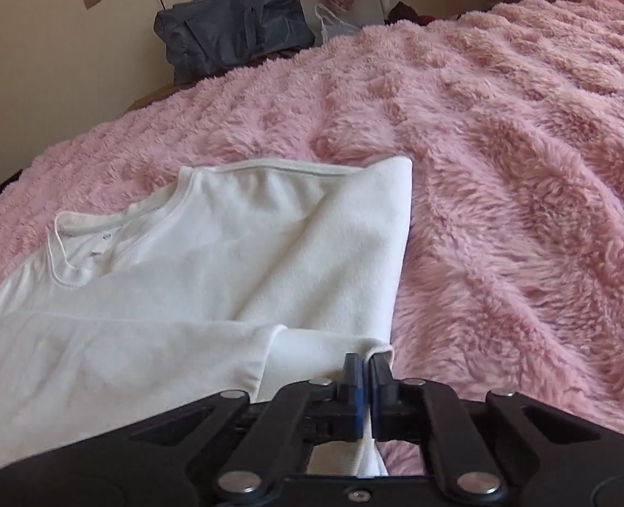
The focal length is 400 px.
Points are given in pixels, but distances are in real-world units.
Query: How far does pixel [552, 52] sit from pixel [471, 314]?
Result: ~15.2 inches
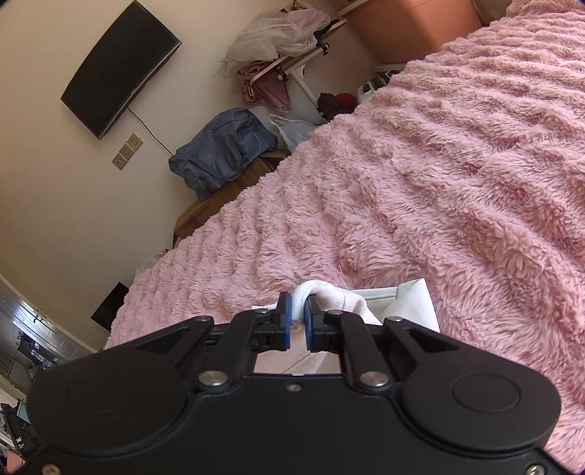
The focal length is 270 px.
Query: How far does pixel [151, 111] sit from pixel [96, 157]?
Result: ~20.6 inches
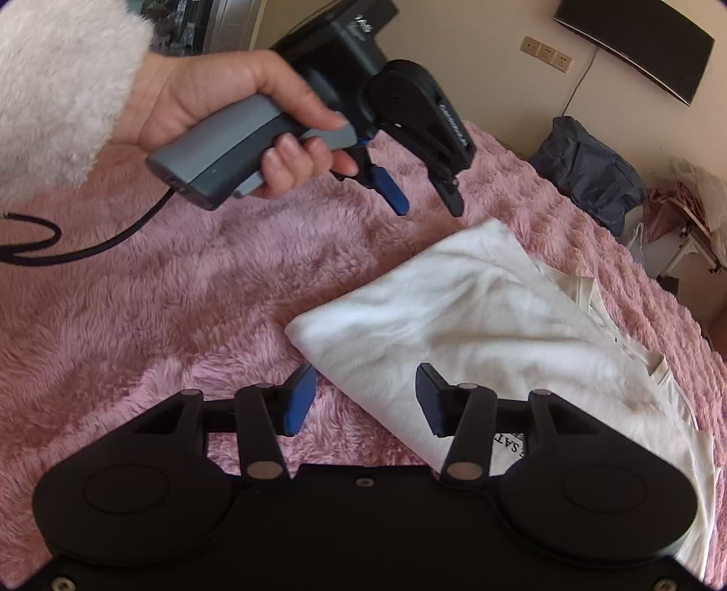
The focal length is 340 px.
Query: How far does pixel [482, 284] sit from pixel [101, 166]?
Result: ~16.7 inches
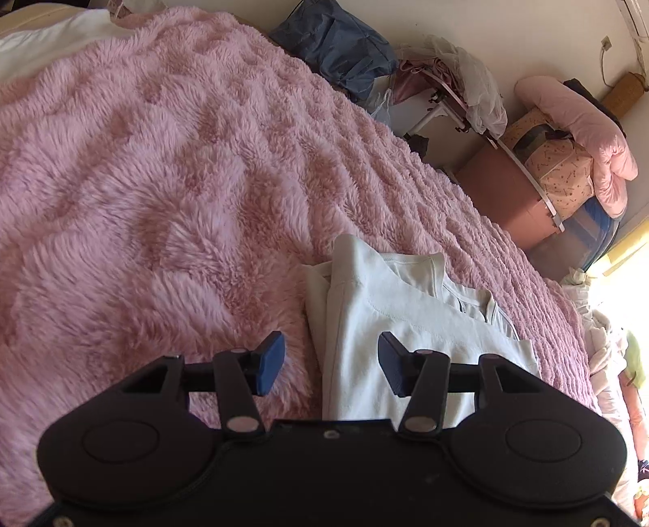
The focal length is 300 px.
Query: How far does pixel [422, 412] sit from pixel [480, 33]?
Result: ~70.6 inches
